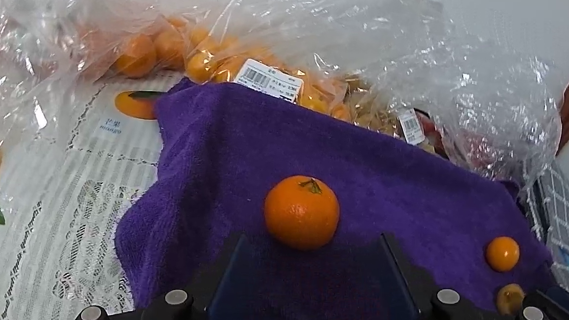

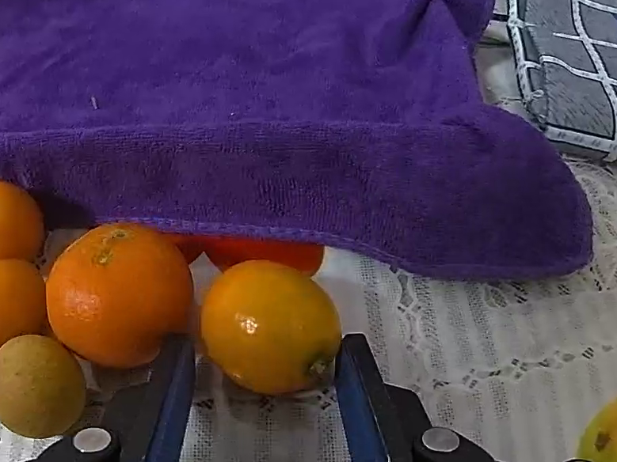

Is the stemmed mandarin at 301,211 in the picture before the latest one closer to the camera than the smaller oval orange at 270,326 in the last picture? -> No
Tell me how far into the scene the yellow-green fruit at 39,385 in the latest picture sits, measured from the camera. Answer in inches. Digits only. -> 4.2
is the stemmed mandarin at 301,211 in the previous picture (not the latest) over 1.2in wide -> Yes
